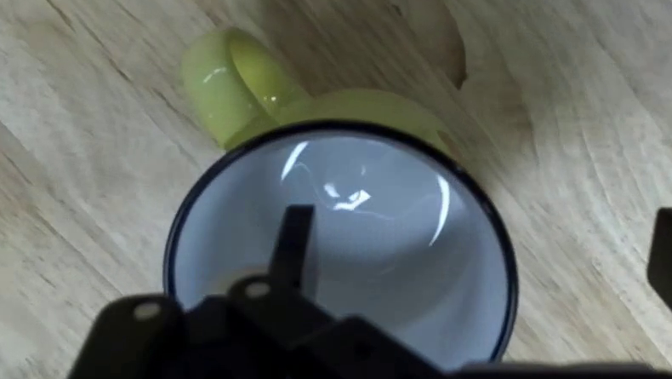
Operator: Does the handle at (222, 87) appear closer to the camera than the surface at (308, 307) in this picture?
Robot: no
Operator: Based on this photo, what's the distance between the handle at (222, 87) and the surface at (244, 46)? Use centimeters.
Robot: about 2.3 cm
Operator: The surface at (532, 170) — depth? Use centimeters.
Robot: about 23.8 cm
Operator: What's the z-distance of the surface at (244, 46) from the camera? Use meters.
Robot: about 0.193 m
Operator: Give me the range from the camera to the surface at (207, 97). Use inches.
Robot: about 7.0 in
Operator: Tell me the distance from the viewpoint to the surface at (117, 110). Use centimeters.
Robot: about 25.2 cm
